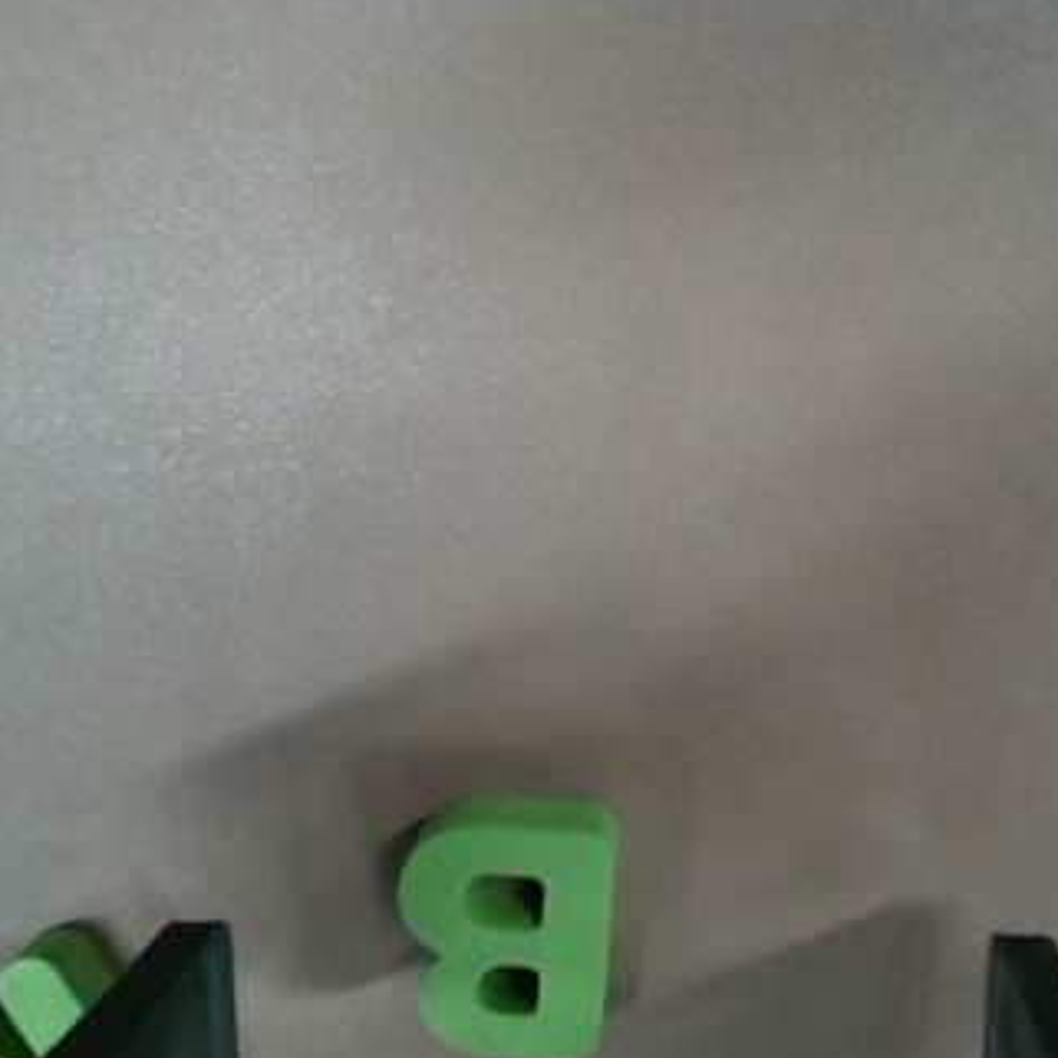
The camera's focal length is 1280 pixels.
In reality, the small green letter seen at (x=509, y=878) is 2.4 cm wide.
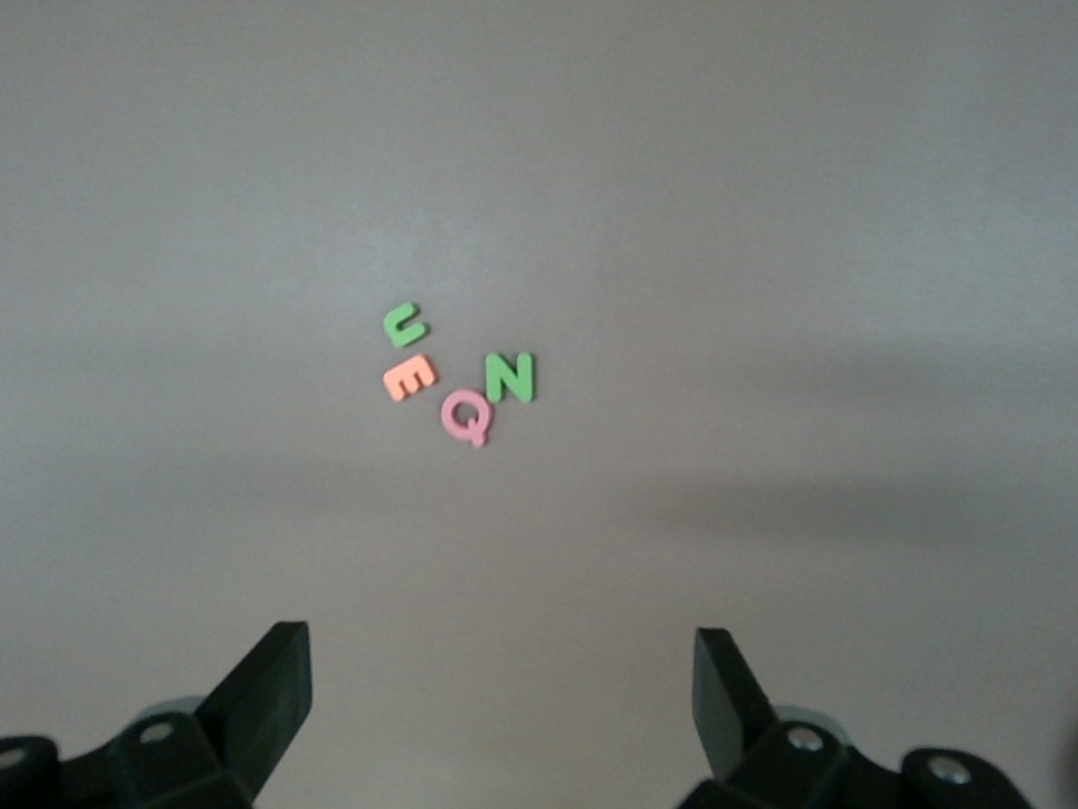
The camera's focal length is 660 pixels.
In reality, the pink letter seen at (x=474, y=430) is 3.2 cm wide.
